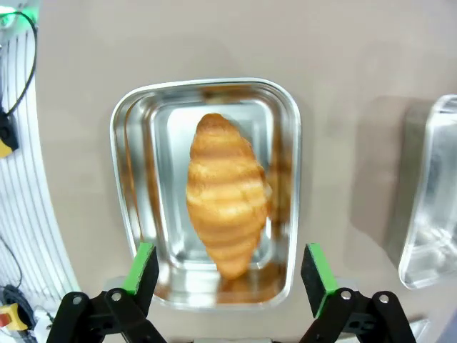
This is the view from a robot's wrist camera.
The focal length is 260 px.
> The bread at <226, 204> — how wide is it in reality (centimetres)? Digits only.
6.6
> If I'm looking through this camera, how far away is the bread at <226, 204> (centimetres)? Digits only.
18.4
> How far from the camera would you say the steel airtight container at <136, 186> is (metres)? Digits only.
0.199
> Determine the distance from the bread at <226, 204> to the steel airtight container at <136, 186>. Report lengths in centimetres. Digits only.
7.5
